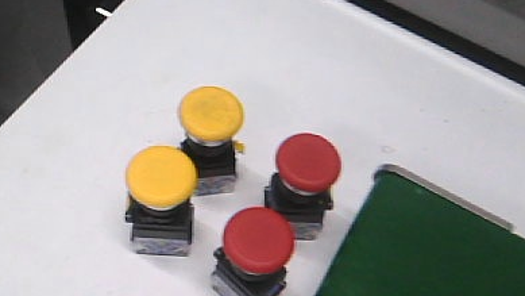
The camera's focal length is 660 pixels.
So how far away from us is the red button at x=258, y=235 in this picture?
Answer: Roughly 345 mm.
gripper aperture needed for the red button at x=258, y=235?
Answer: Roughly 37 mm.
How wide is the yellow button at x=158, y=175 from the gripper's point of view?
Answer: Roughly 37 mm.
